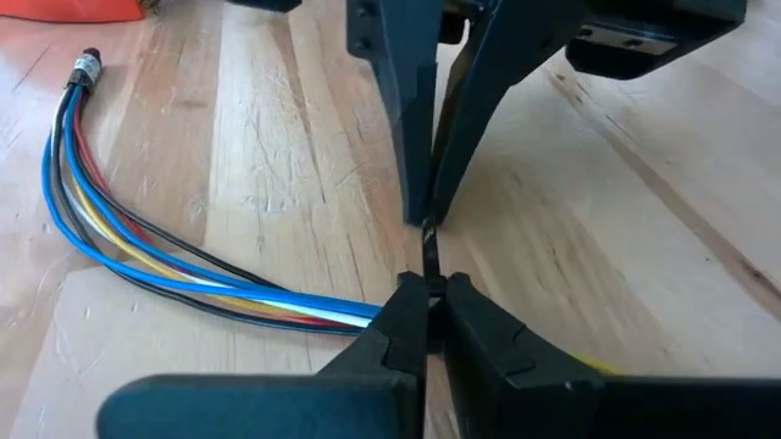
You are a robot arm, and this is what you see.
claw tip to the small connector distance ... 225 mm
